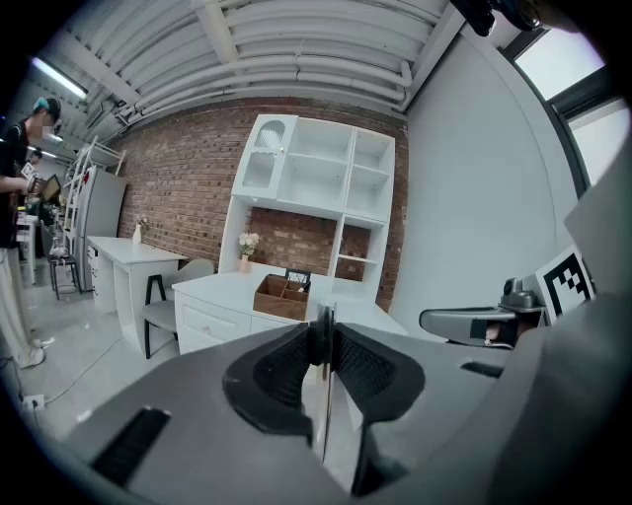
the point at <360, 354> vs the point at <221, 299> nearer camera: The point at <360, 354>
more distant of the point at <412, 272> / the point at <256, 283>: The point at <412, 272>
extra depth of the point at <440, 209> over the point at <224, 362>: 75.7 centimeters
